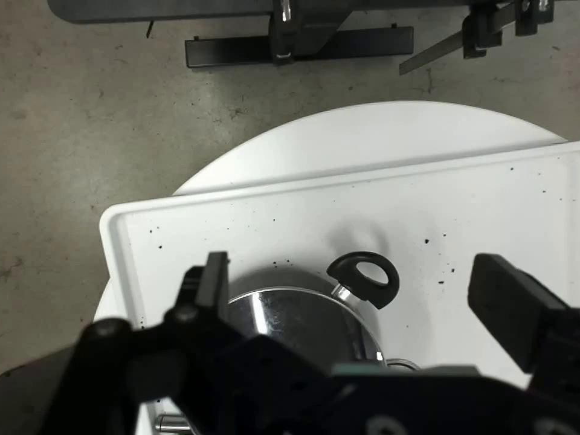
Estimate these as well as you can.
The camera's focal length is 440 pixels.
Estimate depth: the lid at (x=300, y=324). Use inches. 23.8 in
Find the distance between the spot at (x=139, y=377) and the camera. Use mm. 106 mm
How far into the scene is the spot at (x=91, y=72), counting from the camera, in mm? 1336 mm
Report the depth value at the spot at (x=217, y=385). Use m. 0.095 m
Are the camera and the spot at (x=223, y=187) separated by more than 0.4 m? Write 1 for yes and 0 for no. 1
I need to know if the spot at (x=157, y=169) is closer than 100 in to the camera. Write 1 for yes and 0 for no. 1
